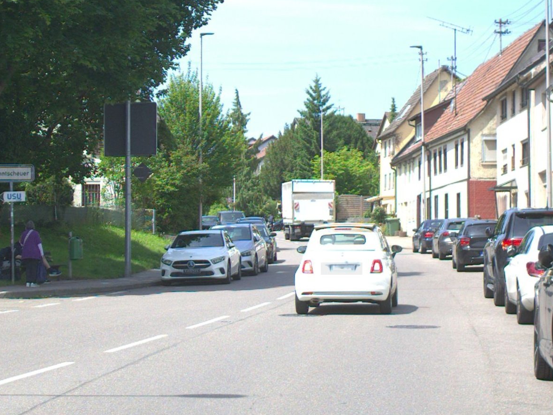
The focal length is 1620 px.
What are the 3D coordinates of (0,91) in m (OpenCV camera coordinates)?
(-7.39, -3.08, 43.13)

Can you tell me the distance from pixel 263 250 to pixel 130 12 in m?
10.4

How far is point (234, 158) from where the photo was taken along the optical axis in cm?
7471

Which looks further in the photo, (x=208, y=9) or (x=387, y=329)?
(x=208, y=9)

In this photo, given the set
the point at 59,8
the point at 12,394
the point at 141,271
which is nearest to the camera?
the point at 12,394

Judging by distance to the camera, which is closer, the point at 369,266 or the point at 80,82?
the point at 369,266

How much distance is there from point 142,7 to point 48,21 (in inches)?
94.6

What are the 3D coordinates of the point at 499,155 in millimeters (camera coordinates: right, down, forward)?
(10297, -2399, 75173)

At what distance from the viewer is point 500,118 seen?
75157 millimetres

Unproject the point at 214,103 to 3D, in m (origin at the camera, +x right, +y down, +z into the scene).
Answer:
(-2.85, -4.75, 74.66)

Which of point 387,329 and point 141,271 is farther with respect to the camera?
point 141,271

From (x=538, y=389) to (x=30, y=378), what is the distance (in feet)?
15.9

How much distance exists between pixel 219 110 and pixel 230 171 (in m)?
2.85

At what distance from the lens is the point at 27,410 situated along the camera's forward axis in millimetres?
13035

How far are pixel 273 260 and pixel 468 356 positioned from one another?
29715 millimetres

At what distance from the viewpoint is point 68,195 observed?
196 feet

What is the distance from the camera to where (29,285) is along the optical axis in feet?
123

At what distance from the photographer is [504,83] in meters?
79.4

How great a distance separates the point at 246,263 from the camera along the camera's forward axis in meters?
42.5

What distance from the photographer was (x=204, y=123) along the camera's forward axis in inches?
2909

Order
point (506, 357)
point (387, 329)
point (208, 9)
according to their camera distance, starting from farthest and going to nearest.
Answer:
point (208, 9) > point (387, 329) > point (506, 357)

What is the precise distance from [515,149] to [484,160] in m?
2.27

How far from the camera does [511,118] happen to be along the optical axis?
247 ft
